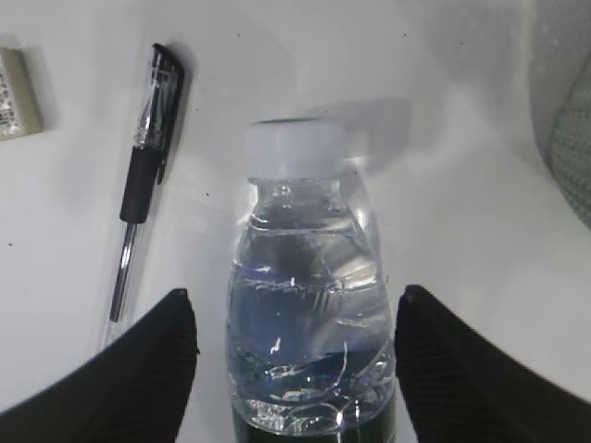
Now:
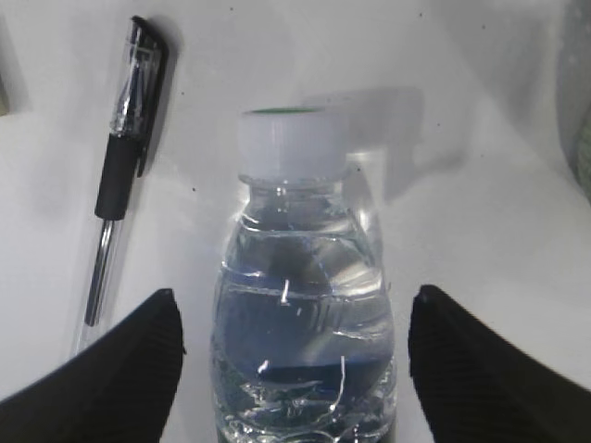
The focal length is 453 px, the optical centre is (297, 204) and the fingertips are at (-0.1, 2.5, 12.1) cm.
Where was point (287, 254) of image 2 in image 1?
[293, 251]
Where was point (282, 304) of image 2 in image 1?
[290, 296]
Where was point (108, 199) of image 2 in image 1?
[132, 204]
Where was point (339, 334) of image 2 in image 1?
[341, 323]
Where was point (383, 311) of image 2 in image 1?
[381, 303]
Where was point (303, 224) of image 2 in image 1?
[306, 223]
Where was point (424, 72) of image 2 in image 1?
[410, 83]
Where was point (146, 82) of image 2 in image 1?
[165, 100]
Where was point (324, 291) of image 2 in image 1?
[327, 284]
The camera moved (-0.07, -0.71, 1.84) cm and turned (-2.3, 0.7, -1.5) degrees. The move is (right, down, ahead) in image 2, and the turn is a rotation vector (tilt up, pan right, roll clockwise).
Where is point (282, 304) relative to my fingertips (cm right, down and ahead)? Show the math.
Same point in image 1: (290, 296)
Lens distortion: small
With the camera's turn undone = (290, 296) rotated by (2.3, -0.7, 1.5) degrees = (282, 277)
Shift in y = 277 - 304 = -27 px
Pixels from centre = 277 - 204 = 73 px
Depth = (focal length * move down - pixels from centre * move ahead) / shift = (453 * (-0.71) - 73 * 1.84) / (-27) = (-321.63 - 134.32) / (-27) = -455.95 / (-27) = 16.9 cm
Right of the camera = (x - centre x) * depth / focal length = (282 - 297) * 16.9 / 453 = -0.6 cm
Down from the camera = (y - centre y) * depth / focal length = (304 - 204) * 16.9 / 453 = 3.7 cm
From the fingertips = (right, down, depth) - fingertips = (-0.6, 3.7, 16.9) - (-0.1, 2.5, 12.1) = (-0.5, 1.2, 4.8) cm
Between the fingers? no
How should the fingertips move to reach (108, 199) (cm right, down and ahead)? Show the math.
Same point in image 1: (132, 204)
Lens distortion: small
With the camera's turn undone = (132, 204) rotated by (2.3, -0.7, 1.5) degrees = (126, 181)
Shift in x = 126 - 108 = 18 px
Pixels from centre = 126 - 297 = -171 px
Depth = (focal length * move right - pixels from centre * move ahead) / shift = (453 * (-0.07) - (-171) * 1.84) / 18 = (-31.71 - (-314.64)) / 18 = 282.93 / 18 = 15.7 cm
Right of the camera = (x - centre x) * depth / focal length = (108 - 297) * 15.7 / 453 = -6.6 cm
Down from the camera = (y - centre y) * depth / focal length = (199 - 204) * 15.7 / 453 = -0.2 cm
From the fingertips = (right, down, depth) - fingertips = (-6.6, -0.2, 15.7) - (-0.1, 2.5, 12.1) = (-6.5, -2.7, 3.6) cm
Between the fingers? no
